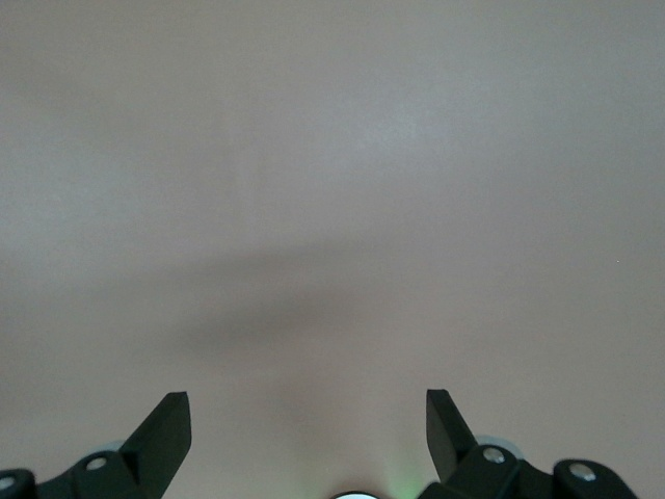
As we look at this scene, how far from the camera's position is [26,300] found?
674 mm

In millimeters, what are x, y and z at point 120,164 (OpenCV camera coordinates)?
(-336, -135, 624)

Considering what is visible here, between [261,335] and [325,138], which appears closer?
[325,138]

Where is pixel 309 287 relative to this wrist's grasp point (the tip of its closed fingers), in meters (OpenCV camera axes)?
(-0.031, -0.001, 0.488)

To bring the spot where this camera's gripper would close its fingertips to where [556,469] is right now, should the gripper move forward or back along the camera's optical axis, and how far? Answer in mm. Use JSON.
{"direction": "back", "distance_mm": 64}

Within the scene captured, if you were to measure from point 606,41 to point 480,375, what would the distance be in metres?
0.535

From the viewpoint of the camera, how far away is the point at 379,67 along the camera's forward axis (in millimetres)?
583

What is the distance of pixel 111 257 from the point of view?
25.72 inches

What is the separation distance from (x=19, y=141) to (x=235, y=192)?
0.348 meters

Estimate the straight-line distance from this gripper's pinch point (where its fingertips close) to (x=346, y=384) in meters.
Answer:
0.544

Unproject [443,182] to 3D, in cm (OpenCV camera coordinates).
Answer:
(16.4, -10.4, 61.1)

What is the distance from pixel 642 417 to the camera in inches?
26.40

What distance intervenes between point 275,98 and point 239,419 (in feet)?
1.767

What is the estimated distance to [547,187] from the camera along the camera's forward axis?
60.6 cm

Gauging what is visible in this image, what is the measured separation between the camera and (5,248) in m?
0.659

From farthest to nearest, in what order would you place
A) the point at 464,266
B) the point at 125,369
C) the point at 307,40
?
the point at 125,369, the point at 464,266, the point at 307,40

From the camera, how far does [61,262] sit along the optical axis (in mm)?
658

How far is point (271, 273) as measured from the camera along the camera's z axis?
0.650 metres

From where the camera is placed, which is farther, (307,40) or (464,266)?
(464,266)

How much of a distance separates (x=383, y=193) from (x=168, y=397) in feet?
1.678

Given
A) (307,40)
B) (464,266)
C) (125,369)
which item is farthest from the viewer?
(125,369)

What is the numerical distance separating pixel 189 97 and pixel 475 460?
0.628 meters

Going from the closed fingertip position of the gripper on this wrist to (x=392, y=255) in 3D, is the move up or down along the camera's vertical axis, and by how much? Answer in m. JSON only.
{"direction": "up", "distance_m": 0.053}

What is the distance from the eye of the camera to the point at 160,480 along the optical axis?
0.126 metres

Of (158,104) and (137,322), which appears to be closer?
(158,104)

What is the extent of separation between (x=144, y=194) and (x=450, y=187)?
47.6cm

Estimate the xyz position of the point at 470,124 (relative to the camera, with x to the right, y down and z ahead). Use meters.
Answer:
(0.200, -0.188, 0.593)
